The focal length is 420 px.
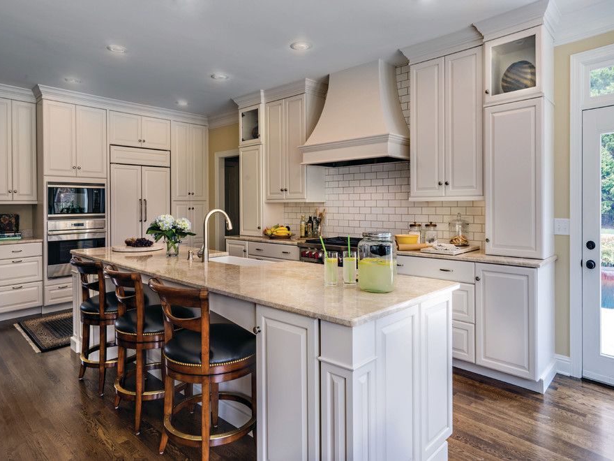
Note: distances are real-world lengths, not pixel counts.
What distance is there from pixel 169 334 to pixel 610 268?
3126 millimetres

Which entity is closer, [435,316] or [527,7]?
[435,316]

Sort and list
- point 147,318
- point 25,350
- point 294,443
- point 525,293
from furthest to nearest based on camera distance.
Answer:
point 25,350 > point 525,293 > point 147,318 > point 294,443

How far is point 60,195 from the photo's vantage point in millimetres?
4976

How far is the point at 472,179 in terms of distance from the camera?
3515 mm

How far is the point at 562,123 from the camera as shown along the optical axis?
3.32 meters

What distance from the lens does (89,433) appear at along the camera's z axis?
94.9 inches

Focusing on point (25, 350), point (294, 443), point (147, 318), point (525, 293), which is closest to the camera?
point (294, 443)

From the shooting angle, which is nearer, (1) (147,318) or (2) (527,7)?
(1) (147,318)

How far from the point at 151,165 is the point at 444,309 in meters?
4.92

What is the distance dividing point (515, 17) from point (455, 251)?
1.80 meters

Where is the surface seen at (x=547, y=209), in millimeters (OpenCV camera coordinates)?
(1806, -155, 3223)

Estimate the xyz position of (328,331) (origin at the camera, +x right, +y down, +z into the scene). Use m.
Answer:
(0.08, 0.39, 1.64)

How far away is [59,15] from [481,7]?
313 centimetres

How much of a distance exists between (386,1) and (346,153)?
1479mm

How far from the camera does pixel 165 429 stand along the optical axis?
85.3 inches

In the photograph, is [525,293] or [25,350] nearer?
[525,293]

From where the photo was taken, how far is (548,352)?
3.27 meters

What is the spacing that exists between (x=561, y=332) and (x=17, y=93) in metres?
6.12

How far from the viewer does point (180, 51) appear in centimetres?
385

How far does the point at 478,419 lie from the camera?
265 cm

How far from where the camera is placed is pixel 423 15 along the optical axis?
3217 millimetres

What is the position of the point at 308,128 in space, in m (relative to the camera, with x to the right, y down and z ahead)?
(0.01, -1.16, 4.80)
